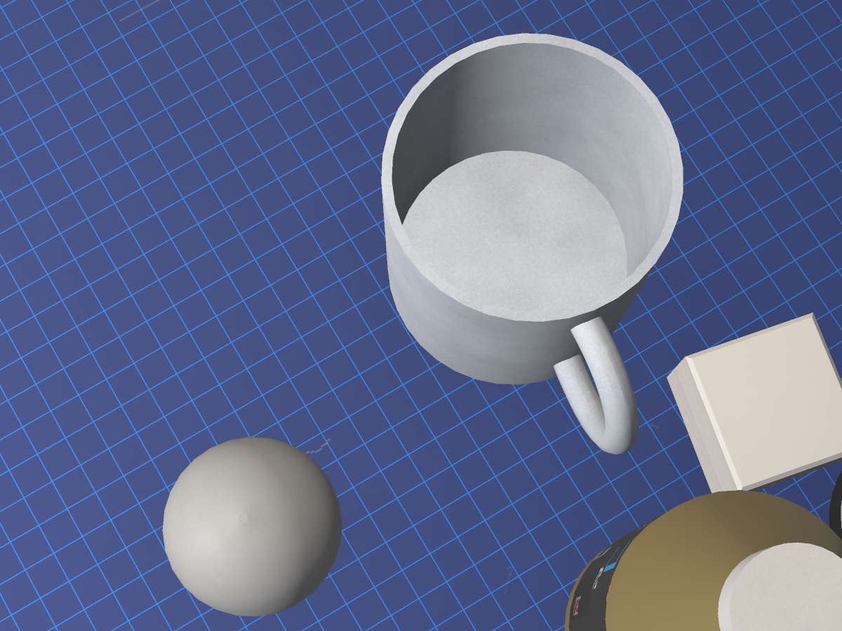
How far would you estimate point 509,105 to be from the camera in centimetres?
49.4

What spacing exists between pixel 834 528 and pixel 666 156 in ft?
0.491

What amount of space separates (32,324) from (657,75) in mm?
239

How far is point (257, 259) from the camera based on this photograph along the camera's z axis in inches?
20.98

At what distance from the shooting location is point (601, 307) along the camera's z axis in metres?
0.428

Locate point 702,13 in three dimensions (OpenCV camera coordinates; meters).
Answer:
(0.103, -0.110, 0.554)

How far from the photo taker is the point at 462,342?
475 millimetres

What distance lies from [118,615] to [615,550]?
17.5 centimetres

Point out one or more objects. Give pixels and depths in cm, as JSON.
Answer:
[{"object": "mug", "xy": [530, 216], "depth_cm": 53.2}]

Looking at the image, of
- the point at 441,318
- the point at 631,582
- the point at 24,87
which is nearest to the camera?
the point at 631,582

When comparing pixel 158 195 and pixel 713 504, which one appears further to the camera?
pixel 158 195

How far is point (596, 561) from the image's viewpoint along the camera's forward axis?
475mm

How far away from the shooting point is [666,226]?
1.415 ft

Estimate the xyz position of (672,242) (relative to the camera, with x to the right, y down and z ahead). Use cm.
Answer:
(8.9, -2.6, 53.5)

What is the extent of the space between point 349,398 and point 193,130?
0.113m

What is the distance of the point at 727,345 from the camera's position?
0.486 meters

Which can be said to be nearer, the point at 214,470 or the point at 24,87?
the point at 214,470

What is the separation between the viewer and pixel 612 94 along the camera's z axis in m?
0.457
